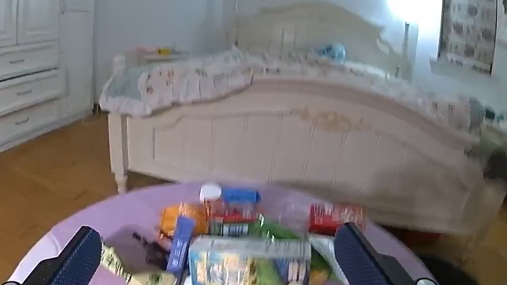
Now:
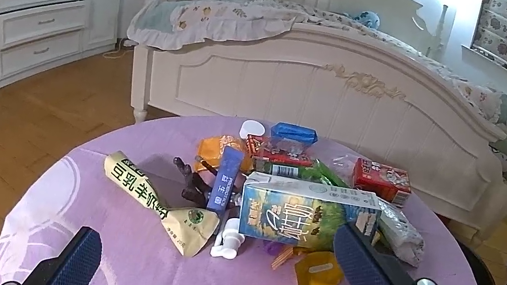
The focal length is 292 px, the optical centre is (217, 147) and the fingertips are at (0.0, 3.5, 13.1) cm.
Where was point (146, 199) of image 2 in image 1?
[114, 267]
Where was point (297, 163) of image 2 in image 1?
[248, 220]
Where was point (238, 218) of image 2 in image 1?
[190, 277]
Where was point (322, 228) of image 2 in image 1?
[259, 279]
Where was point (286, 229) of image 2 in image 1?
[229, 283]
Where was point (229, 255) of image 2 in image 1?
out of view
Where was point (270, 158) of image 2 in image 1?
[223, 219]
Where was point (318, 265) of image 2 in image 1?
out of view
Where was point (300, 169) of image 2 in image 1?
[250, 225]
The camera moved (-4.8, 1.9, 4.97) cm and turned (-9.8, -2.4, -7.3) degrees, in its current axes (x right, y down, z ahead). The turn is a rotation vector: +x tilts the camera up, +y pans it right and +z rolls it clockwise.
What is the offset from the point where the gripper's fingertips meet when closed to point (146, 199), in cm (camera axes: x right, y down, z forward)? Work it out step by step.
Match in image 1: (114, 267)
Lens distortion: too large to triangulate
Depth by eye ≈ 26.5 cm
Right of the camera ≈ -6.6 cm
Down from the camera ≈ 4.9 cm
Offset = (right, down, depth) − fingertips = (-6.6, 4.9, 26.5) − (0.0, 3.5, 13.1) = (-6.6, 1.4, 13.4) cm
Would closing now pinch that exact spot? no
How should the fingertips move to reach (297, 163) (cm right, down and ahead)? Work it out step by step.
Match in image 1: (248, 220)
Lens distortion: small
Without the rotation = (248, 220) rotated by (9.8, 2.4, 7.3) degrees = (253, 173)
Shift in x = 253 − 297 = -44 px
Pixels from centre = 253 − 217 = 36 px
Depth = (focal length × move right − pixels from centre × move ahead) ÷ shift = (292 × (-4.8) − 36 × 4.97) ÷ (-44) = (-1401.6 − 178.92) ÷ (-44) = -1580.52 ÷ (-44) = 35.9 cm
Right of the camera ≈ 10.1 cm
Down from the camera ≈ 2.0 cm
Offset = (right, down, depth) − fingertips = (10.1, 2.0, 35.9) − (0.0, 3.5, 13.1) = (10.1, -1.5, 22.8) cm
Would closing now pinch that exact spot? no
